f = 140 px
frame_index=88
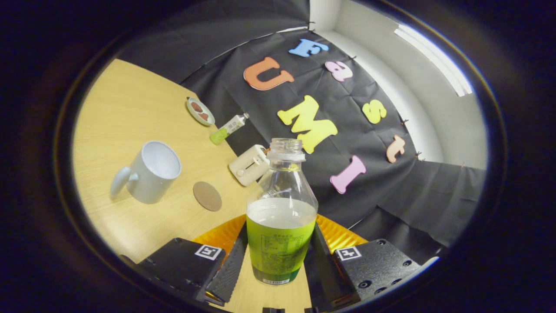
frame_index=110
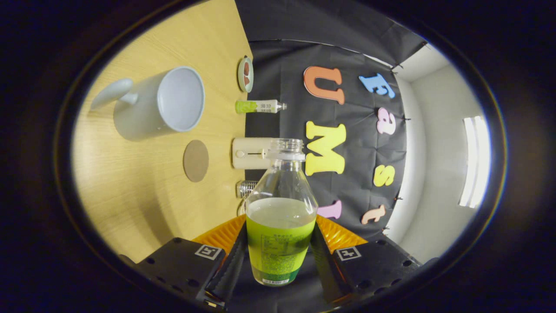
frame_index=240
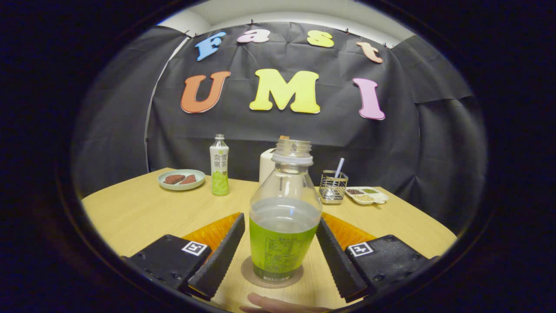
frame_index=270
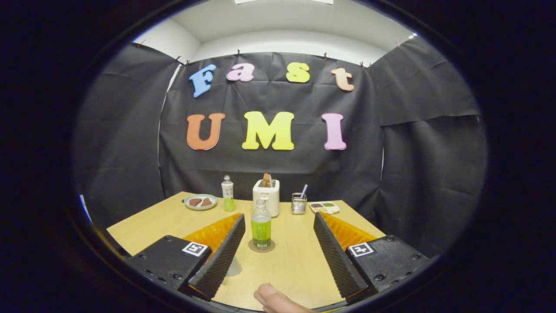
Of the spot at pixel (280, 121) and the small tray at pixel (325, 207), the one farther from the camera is the spot at pixel (280, 121).
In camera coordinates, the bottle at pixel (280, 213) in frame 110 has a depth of 3.6 in.
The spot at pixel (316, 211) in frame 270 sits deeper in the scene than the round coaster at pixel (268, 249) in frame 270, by 11.7 in.
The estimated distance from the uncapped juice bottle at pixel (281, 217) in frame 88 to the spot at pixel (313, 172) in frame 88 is 31.7 in.
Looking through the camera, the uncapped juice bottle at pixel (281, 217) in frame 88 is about 3.5 in away.
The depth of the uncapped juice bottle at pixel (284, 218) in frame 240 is 4.0 in.
